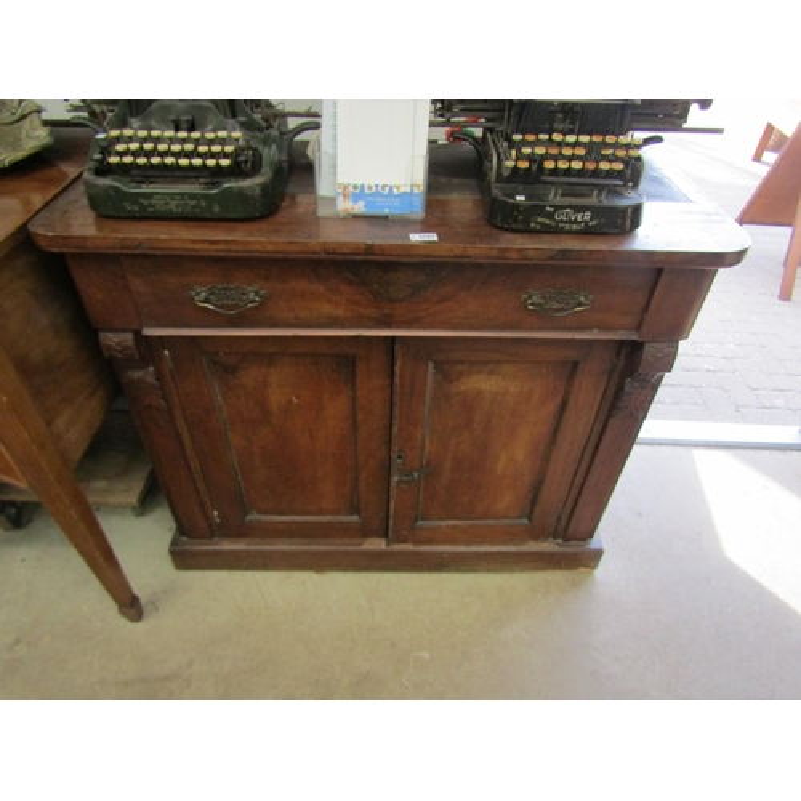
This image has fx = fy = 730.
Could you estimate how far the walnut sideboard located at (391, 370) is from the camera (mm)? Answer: 1298 mm
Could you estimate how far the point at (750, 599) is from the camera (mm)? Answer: 1644 mm
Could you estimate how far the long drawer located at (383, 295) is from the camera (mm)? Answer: 1171 mm
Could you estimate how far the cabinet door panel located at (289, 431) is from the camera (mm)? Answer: 1397 mm
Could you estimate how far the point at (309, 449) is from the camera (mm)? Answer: 1430 mm
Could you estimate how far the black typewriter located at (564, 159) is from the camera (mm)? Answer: 1122 mm
